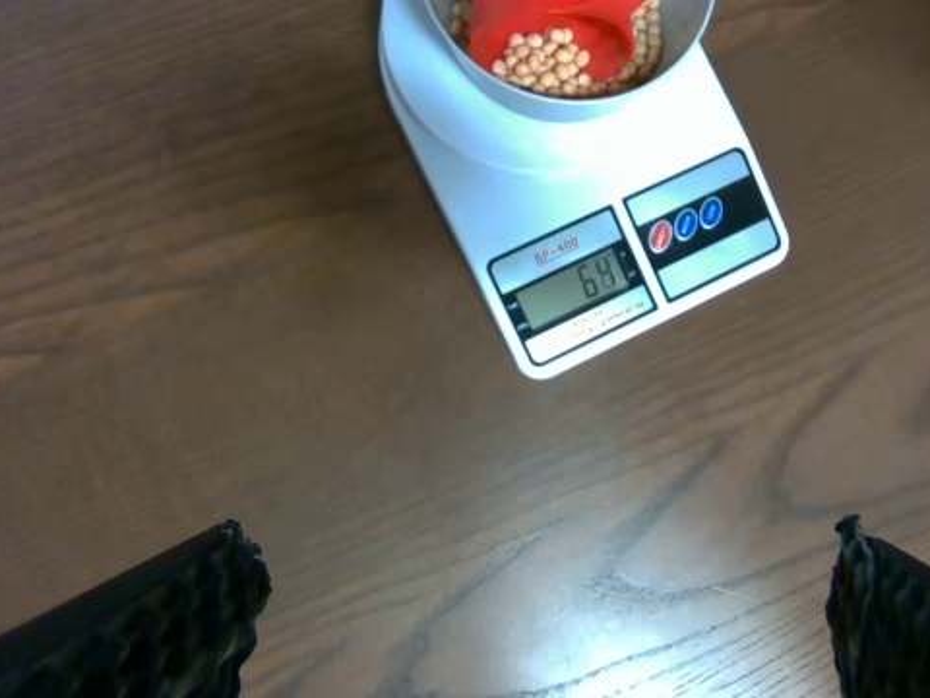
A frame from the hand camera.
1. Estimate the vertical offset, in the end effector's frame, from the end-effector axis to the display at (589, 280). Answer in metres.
Down by 0.032 metres
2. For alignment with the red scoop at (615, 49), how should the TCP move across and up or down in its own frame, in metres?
Right by 0.026 metres, up by 0.069 metres
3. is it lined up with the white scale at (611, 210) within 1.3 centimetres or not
No
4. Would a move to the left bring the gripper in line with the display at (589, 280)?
No
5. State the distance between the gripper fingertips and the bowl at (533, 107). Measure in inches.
Around 7.9 inches
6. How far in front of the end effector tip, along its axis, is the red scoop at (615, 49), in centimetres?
Around 23.4 centimetres
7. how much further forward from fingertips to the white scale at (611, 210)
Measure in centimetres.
Around 23.2 centimetres
